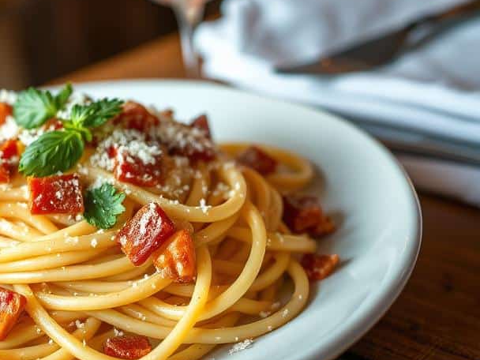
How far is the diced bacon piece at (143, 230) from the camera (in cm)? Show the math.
Endpoints: (124, 253), (166, 214)
Real size ≈ 2.0 cm
Size in the image = √((166 − 124)² + (253 − 214)²) = 57 px
Focal length ≈ 1260 px
Depth = focal length × real size / size in the image = 1260 × 2.0 / 57 = 44.2 cm
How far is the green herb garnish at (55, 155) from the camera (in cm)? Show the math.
Endpoints: (20, 159), (84, 147)
Real size ≈ 2.3 cm
Size in the image = √((84 − 20)² + (159 − 147)²) = 65 px
Depth = focal length × real size / size in the image = 1260 × 2.3 / 65 = 44.6 cm
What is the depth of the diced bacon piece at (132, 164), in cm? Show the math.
Endpoints: (109, 154), (162, 171)
Real size ≈ 2.0 cm
Size in the image = √((162 − 109)² + (171 − 154)²) = 56 px
Depth = focal length × real size / size in the image = 1260 × 2.0 / 56 = 45.0 cm
